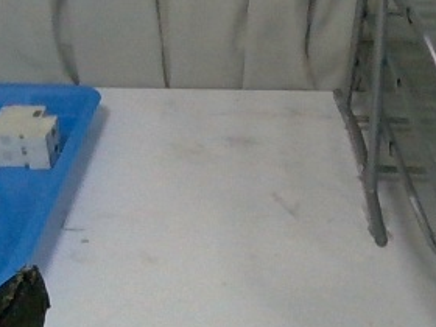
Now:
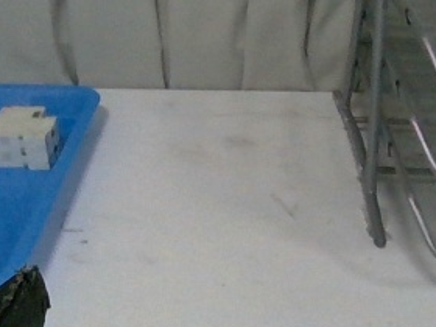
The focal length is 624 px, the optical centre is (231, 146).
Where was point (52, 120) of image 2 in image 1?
[52, 119]
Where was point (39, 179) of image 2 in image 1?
[40, 179]
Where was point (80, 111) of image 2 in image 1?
[81, 110]
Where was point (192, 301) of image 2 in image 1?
[193, 300]
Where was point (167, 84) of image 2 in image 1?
[168, 84]
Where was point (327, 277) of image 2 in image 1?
[329, 277]
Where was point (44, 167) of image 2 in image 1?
[45, 166]
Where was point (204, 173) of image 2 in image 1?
[205, 172]
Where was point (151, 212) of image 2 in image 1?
[152, 211]
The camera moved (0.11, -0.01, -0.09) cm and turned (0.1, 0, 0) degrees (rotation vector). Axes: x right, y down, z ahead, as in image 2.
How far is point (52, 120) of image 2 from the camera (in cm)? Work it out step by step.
In image 1: (52, 119)
Lens distortion: small
With the camera's turn undone = (52, 119) rotated by (-0.1, 0, 0) degrees = (52, 120)
Shift in x = 52 - 52 = 0 px, too small to triangulate
Depth by eye: about 60.7 cm
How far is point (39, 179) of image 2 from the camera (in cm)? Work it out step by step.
In image 1: (40, 179)
Lens distortion: small
With the camera's turn undone = (40, 179) rotated by (-0.1, 0, 0) degrees = (40, 180)
Shift in x = 40 - 39 = 1 px, too small to triangulate
Depth by eye: about 58.1 cm
